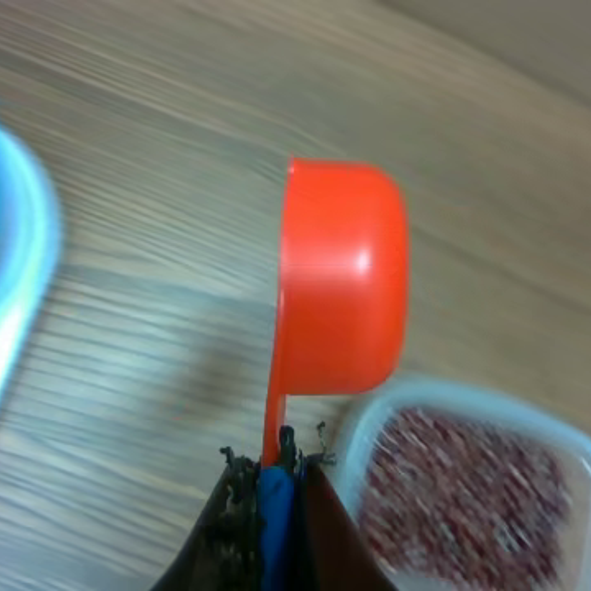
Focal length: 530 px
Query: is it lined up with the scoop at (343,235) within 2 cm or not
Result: no
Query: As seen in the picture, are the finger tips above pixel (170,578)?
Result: Yes.
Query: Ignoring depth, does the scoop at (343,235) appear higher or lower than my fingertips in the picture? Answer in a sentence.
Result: In the picture, the scoop at (343,235) appears higher than the fingertips.
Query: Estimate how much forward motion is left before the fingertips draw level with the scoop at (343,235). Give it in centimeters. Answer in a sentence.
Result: The gripper's remaining advance to be level with the scoop at (343,235) is 4 cm.
